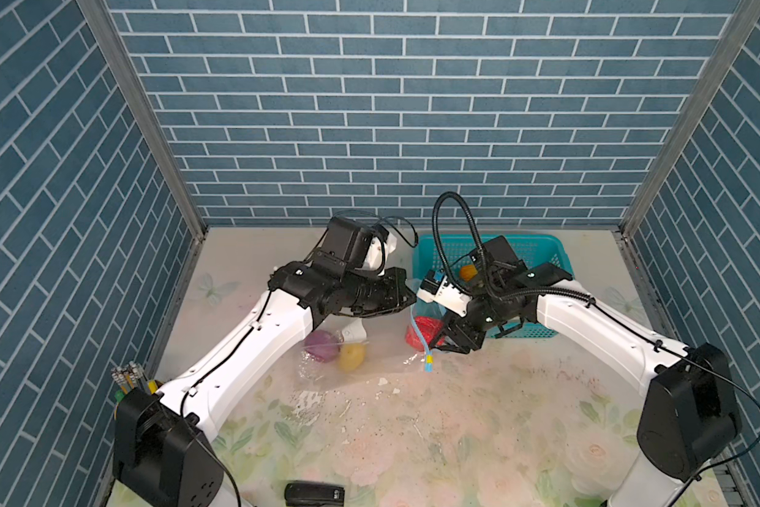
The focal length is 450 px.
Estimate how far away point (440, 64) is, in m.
0.920
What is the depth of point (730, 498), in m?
0.828
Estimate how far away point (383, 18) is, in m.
0.849
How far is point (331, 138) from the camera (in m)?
1.057
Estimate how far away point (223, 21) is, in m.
0.856
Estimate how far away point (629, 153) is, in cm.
109.0
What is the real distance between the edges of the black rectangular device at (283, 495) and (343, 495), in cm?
10.3
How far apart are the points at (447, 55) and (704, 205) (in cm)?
63.8
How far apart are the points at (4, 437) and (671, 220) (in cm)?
135.2
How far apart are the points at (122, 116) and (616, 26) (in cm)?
100.7
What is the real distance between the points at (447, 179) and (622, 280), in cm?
51.5
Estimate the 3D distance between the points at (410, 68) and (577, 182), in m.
0.532
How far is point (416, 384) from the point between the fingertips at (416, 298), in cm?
25.1
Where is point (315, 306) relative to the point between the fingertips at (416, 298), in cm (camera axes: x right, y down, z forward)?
-13.3, -0.6, -23.5
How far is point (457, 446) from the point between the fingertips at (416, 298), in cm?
31.0
